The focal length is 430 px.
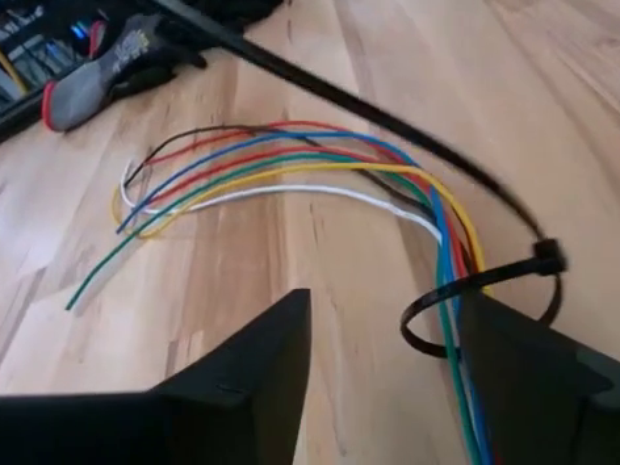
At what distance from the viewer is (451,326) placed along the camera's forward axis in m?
0.126

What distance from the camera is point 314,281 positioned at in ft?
0.545

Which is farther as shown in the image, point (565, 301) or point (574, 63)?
point (574, 63)

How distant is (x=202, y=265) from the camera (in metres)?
0.208

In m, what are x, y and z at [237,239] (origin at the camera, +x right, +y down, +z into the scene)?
(-0.034, 0.004, 0.208)

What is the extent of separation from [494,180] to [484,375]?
3.53 inches

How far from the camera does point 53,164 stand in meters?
0.425

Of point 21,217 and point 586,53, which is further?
point 21,217

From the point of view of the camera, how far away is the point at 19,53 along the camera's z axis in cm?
233.8

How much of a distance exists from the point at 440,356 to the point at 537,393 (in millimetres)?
57

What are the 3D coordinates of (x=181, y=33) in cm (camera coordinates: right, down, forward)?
(-12.0, -18.8, 41.4)

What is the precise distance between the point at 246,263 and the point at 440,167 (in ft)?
0.308

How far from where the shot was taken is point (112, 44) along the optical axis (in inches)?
18.11

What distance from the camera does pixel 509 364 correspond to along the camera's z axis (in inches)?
2.95

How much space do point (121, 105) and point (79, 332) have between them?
288 mm

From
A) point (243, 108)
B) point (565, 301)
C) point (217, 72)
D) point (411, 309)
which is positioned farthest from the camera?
point (217, 72)

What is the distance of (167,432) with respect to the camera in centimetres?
3.7

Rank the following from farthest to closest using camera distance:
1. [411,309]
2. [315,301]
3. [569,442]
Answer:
[315,301]
[411,309]
[569,442]

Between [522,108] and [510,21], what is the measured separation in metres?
0.075

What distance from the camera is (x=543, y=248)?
125 mm

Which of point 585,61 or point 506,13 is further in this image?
point 506,13

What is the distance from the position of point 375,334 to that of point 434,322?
0.020 m

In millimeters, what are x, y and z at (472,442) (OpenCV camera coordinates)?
(41, 53, 103)
